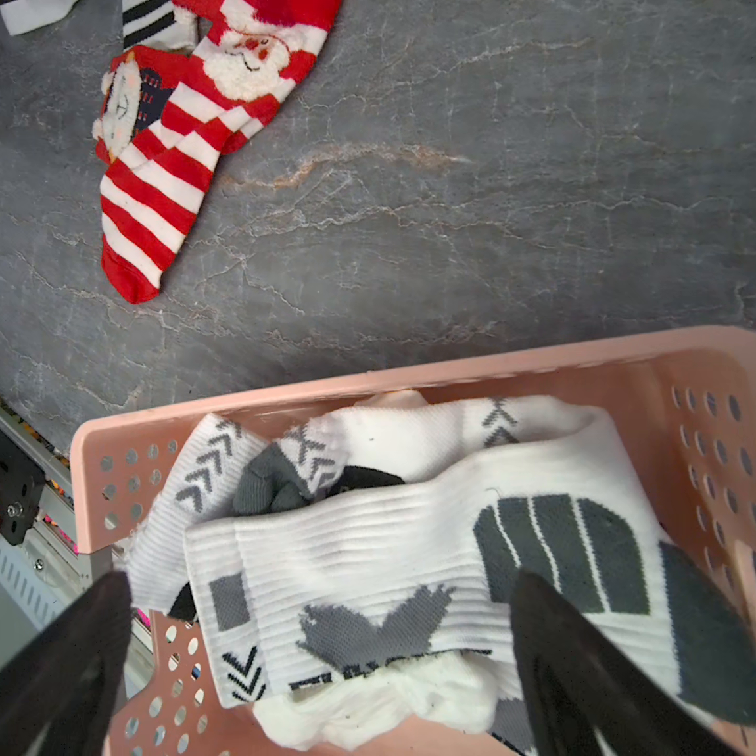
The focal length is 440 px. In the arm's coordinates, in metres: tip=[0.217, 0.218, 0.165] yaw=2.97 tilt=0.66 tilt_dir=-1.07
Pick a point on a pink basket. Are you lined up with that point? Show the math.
Pink basket: at (705, 392)
Spot straight below the gripper: (418, 493)
Offset right in the image ≈ 0.095 m
Offset up in the image ≈ 0.040 m
Image right, in the arm's axes = (cos(yaw), sin(yaw)) = (cos(2.97), sin(2.97)) = (-0.985, 0.171)
Image up, in the arm's axes = (-sin(yaw), cos(yaw)) = (-0.171, -0.985)
Move = offset right * image right + offset up * image up = 0.095 * (-0.985, 0.171) + 0.040 * (-0.171, -0.985) = (-0.100, -0.023) m
Goal = tip + move = (0.217, 0.218) + (-0.100, -0.023) = (0.117, 0.195) m
Distance to move = sqrt((-0.100)^2 + (-0.023)^2) = 0.103 m
Lined up (within 0.02 m)? 0.103 >= 0.02, so no
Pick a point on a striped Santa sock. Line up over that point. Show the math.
Striped Santa sock: at (254, 58)
Spot straight below the gripper: (418, 493)
Offset right in the image ≈ -0.109 m
Offset up in the image ≈ 0.224 m
Image right, in the arm's axes = (cos(yaw), sin(yaw)) = (cos(2.97), sin(2.97)) = (-0.985, 0.171)
Image up, in the arm's axes = (-sin(yaw), cos(yaw)) = (-0.171, -0.985)
Move = offset right * image right + offset up * image up = -0.109 * (-0.985, 0.171) + 0.224 * (-0.171, -0.985) = (0.069, -0.239) m
Goal = tip + move = (0.217, 0.218) + (0.069, -0.239) = (0.286, -0.021) m
Distance to move = sqrt(0.069^2 + (-0.239)^2) = 0.249 m
Lined up before the move (within 0.02 m)? 0.249 >= 0.02, so no
